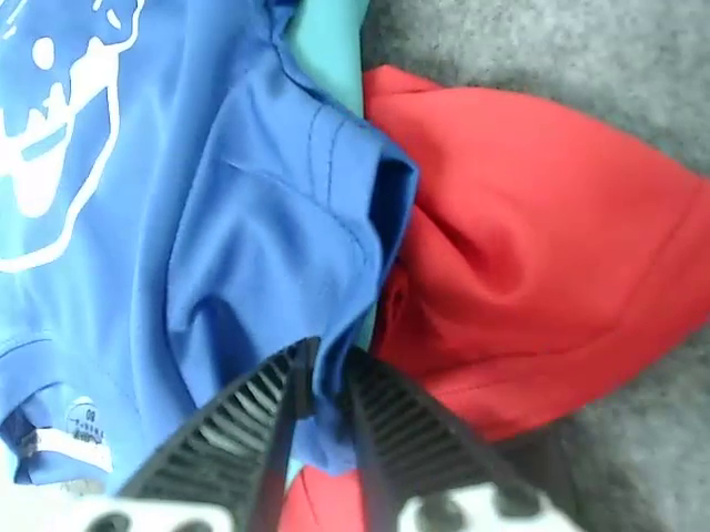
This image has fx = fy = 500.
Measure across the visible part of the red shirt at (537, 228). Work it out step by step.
Physical size ≈ 8.0 cm
Edges: (537, 98), (537, 426)
Size in the image = 426 − 98 = 328 px
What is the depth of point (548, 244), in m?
0.105
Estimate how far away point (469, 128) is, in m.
0.116
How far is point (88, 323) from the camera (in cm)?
17.4
